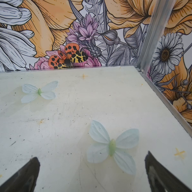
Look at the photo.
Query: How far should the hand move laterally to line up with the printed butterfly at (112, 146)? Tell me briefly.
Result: Probably 4.0 cm to the right.
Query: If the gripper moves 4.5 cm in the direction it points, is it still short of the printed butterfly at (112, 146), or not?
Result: yes
